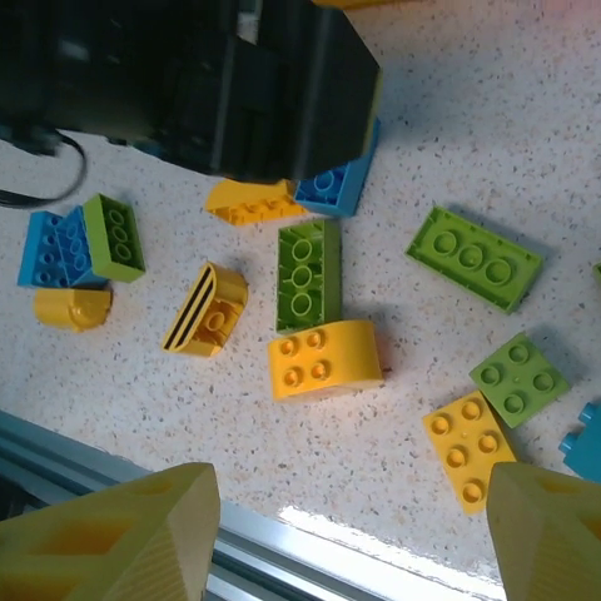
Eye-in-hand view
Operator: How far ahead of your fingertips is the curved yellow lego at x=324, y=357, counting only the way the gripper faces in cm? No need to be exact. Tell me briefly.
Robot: Looks like 14 centimetres.
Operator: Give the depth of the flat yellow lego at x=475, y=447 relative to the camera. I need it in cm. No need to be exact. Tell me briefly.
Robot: 22 centimetres.
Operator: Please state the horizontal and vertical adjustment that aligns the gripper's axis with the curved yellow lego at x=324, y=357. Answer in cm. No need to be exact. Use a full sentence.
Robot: The gripper should go 1 centimetre to the left and 6 centimetres down.
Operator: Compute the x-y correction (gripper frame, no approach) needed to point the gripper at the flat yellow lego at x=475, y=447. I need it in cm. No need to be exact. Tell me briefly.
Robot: You'd move 6 centimetres to the right and 8 centimetres down.
